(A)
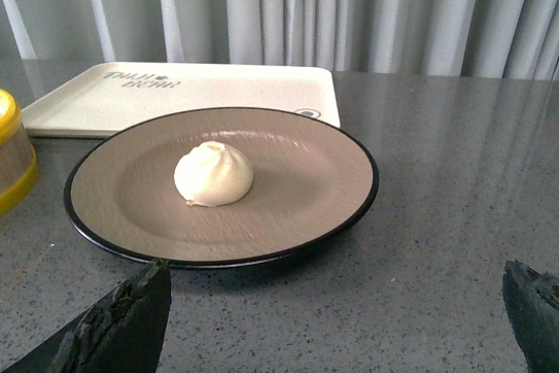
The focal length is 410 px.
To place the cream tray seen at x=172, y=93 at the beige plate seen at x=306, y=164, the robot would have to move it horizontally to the right in the image.
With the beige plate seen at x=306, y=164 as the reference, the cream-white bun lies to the left in the picture.
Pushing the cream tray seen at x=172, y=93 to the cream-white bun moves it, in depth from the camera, closer
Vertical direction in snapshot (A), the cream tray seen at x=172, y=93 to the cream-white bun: down.
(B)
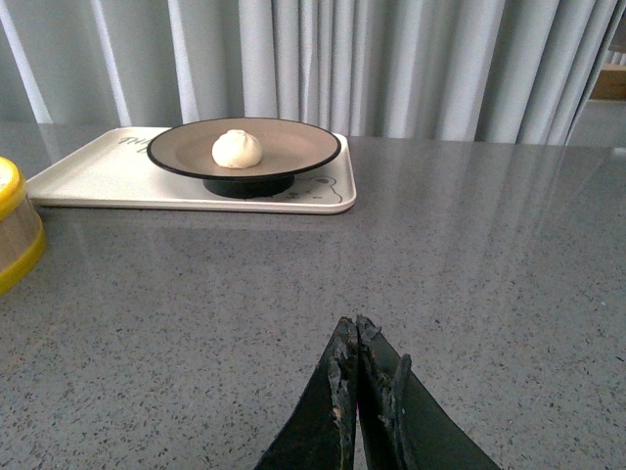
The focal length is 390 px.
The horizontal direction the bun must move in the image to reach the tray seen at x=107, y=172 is left.
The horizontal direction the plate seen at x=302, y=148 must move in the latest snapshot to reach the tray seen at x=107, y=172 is left.
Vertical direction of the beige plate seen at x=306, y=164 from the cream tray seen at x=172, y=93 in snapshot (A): down
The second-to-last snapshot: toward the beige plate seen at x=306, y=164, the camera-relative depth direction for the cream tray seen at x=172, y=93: closer
